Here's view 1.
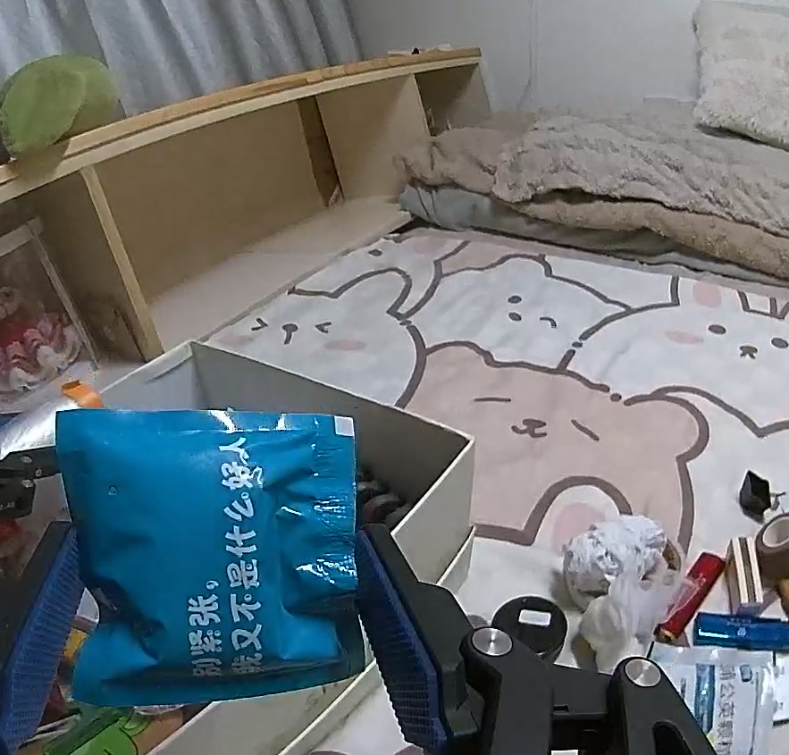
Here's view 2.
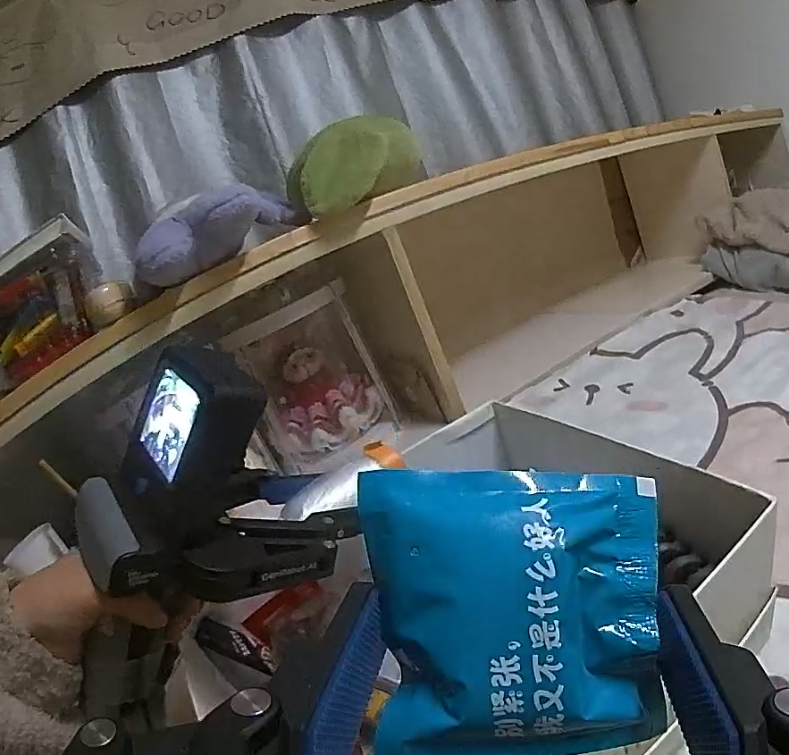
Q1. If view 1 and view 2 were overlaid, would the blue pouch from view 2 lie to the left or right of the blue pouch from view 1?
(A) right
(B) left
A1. A

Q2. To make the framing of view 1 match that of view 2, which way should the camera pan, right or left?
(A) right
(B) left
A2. B

